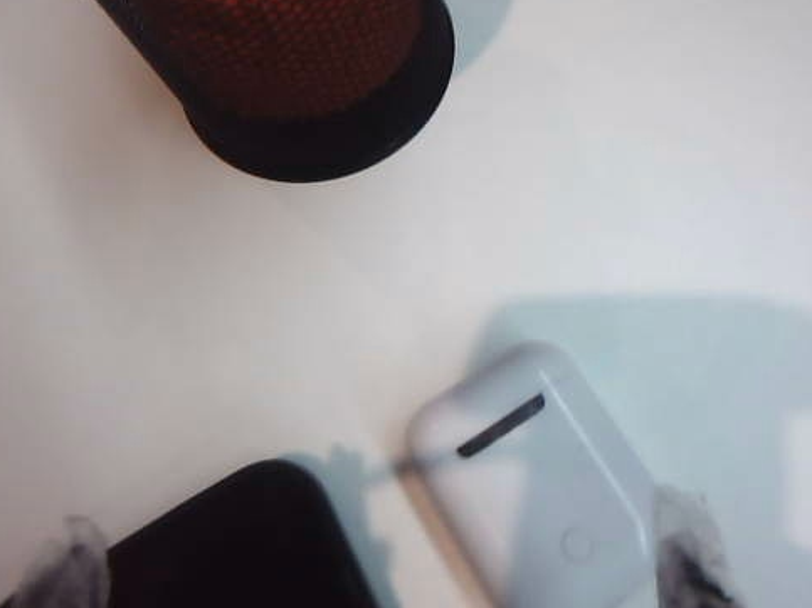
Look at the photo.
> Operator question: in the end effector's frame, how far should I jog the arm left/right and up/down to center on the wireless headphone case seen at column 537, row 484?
Right: 27 mm; down: 47 mm
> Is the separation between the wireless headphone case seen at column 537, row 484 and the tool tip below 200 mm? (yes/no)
Yes
